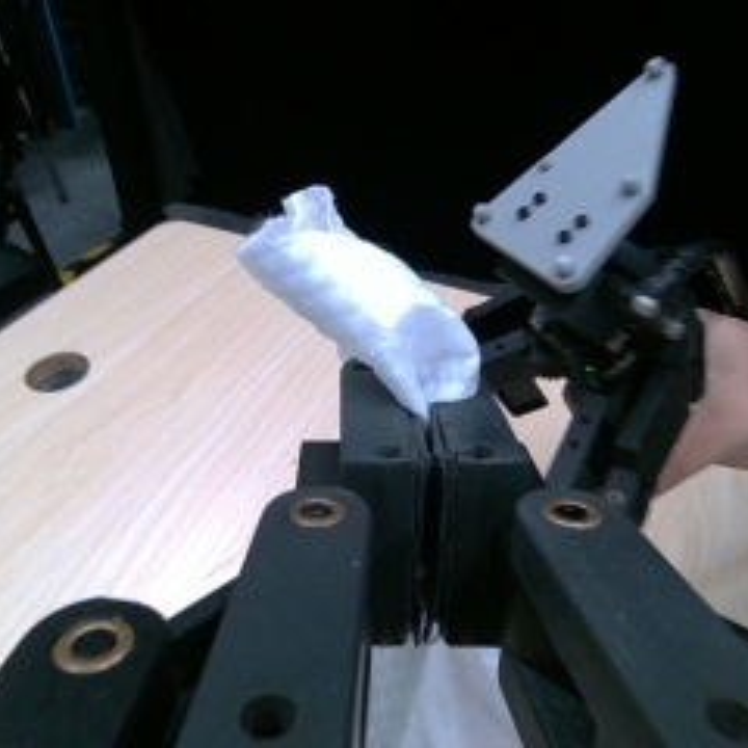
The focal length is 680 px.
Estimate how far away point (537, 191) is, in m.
0.226
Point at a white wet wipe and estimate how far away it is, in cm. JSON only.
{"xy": [359, 313], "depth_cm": 10.3}
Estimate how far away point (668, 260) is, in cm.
22.8
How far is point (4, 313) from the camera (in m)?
1.081
